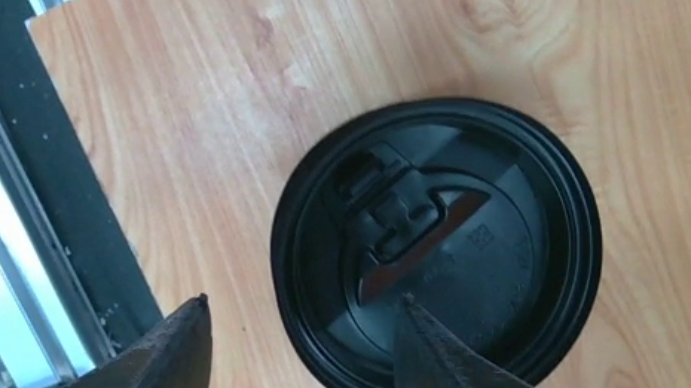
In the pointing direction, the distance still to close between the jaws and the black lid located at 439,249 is 1.4 inches.
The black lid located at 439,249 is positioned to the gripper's right.
